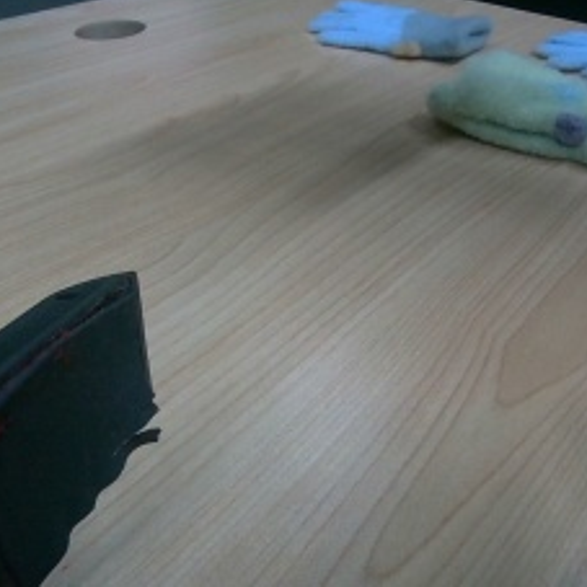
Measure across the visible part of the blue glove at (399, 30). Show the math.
Real size ≈ 12.5 cm
Opposite edges: (315, 20), (484, 42)
Size in pixels = √((484 - 315)² + (42 - 20)²) = 170 px
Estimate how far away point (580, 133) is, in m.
0.256
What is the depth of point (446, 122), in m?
0.286
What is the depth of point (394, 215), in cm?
22.8
